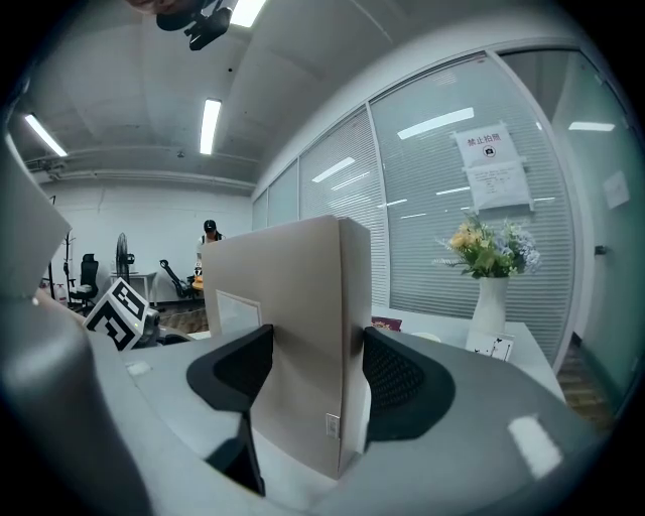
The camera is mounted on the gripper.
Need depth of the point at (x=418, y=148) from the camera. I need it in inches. 29.2 in
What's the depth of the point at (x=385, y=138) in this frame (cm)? 90.2 cm
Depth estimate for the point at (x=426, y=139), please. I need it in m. 0.693 m
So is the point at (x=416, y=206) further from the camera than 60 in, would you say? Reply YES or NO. NO
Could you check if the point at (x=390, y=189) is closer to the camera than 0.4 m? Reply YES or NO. NO
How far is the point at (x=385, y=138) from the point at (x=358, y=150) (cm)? 25.0 cm
